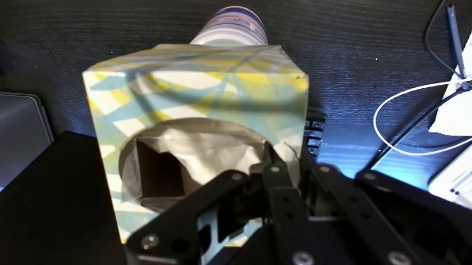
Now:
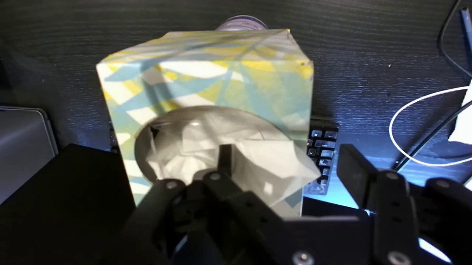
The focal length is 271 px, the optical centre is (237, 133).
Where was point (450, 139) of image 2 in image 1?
[430, 130]
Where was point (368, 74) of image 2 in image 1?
[356, 67]
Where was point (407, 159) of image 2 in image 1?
[389, 148]
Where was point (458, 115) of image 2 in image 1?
[438, 107]
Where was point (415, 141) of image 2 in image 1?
[398, 131]
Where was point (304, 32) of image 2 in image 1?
[294, 25]
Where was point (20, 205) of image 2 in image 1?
[20, 191]
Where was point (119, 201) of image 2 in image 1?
hidden
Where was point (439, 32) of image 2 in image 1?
[424, 28]
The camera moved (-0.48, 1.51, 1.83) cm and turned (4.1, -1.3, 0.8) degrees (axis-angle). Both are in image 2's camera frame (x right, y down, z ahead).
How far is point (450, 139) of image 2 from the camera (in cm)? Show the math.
Same point in image 1: (430, 130)
Lens distortion: small
With the camera's turn undone = (430, 130) rotated by (-4.1, 1.3, -0.8) degrees = (440, 147)
Shift in x = 440 - 450 = -10 px
Pixels from centre = 440 - 237 = 203 px
Depth = (focal length × move right - pixels from centre × move ahead) / shift = (271 × (-0.48) - 203 × 1.83) / (-10) = (-130.08 - 371.49) / (-10) = -501.57 / (-10) = 50.2 cm
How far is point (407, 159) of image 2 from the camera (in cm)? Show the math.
Same point in image 1: (389, 148)
Lens distortion: small
With the camera's turn undone = (389, 148) rotated by (-4.1, 1.3, -0.8) degrees = (399, 166)
Shift in x = 399 - 407 = -8 px, too small to triangulate
Depth by eye ≈ 53.3 cm
